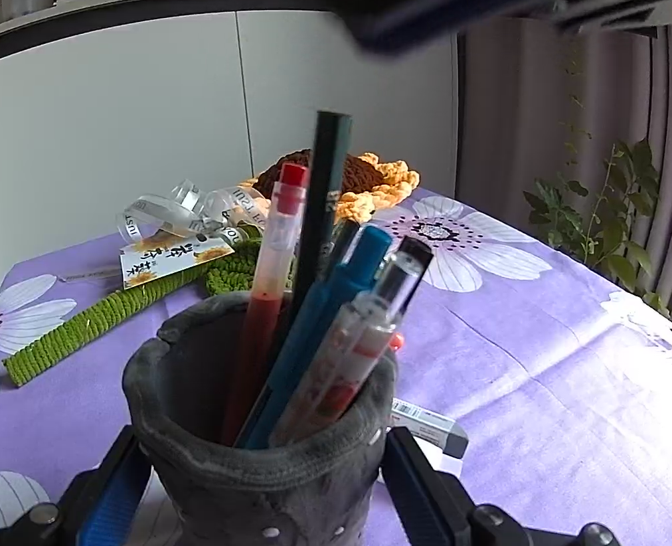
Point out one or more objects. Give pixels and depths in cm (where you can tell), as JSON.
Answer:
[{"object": "plant", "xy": [600, 214]}, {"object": "dark pencil", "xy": [321, 214], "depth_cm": 8.4}, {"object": "clear pen", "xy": [361, 347]}, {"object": "red pen", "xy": [268, 287], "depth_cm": 11.4}, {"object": "grey felt pen holder", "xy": [268, 466], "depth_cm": 7.1}, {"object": "blue pen", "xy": [335, 307], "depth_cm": 8.2}]

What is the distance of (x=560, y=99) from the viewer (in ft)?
2.361

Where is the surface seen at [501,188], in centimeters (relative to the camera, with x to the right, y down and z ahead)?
(41.7, -21.8, 94.7)

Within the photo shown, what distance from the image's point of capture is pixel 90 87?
519mm

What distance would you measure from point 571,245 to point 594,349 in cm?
42.5

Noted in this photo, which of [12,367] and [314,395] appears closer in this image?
[314,395]

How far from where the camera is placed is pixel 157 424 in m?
0.077

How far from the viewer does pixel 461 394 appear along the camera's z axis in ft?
0.723

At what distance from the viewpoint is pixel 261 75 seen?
66.7cm

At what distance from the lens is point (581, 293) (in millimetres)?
331

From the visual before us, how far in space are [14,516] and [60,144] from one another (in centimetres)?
59.7

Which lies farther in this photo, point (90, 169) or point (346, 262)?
point (90, 169)

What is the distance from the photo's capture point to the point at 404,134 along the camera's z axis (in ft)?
2.882

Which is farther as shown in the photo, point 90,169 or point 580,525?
point 90,169

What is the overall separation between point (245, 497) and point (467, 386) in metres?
0.184

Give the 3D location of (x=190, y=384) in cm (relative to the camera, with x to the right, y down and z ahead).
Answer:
(-4.4, 3.3, 11.3)

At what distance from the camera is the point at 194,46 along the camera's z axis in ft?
1.917

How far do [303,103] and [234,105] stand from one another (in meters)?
0.137
